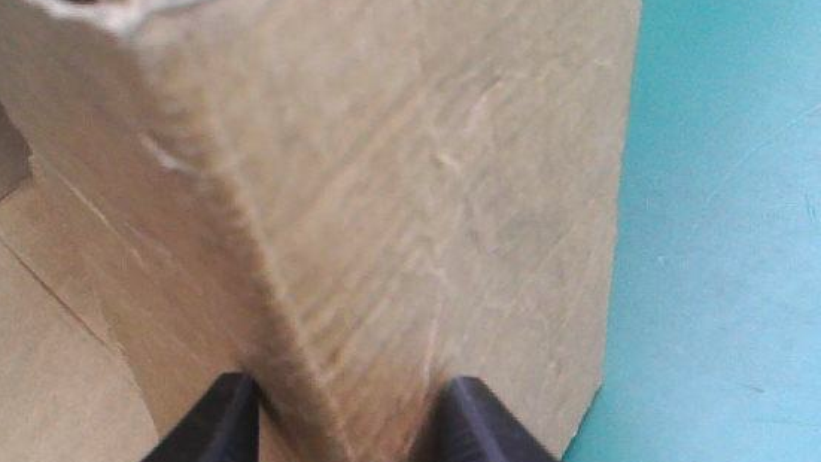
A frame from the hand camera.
[request] Give me the side offset to the brown box located at (x=391, y=137), measured from the fingertips. Measure in centimeters.
[reply] right by 0.5
[request] Which way is the teal-green cover located at (x=732, y=286) from the fingertips, left or right, and how far, in centimeters?
[reply] right by 11.6
[request] Would a 15 centimetres advance of the TCP along its approach vector fall short of the teal-green cover located at (x=732, y=286)?
[reply] nope
[request] What depth does the camera see the brown box located at (x=391, y=137) at, in centimeters?
[reply] 8.8
